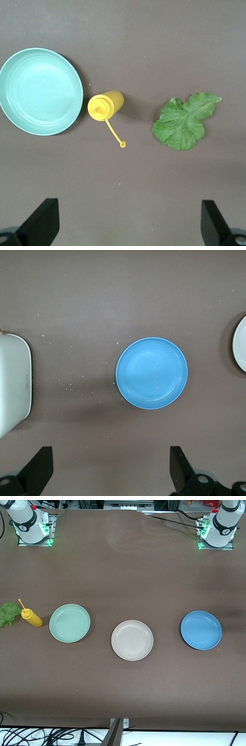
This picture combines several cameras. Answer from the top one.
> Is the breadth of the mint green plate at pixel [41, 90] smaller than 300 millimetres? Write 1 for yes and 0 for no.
1
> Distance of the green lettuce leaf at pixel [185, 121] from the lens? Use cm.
55.8 centimetres
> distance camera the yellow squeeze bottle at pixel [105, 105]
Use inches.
16.5 inches
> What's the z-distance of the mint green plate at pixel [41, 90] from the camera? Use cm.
56.5 centimetres
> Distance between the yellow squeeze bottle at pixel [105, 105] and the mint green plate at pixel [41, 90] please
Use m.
0.234 metres
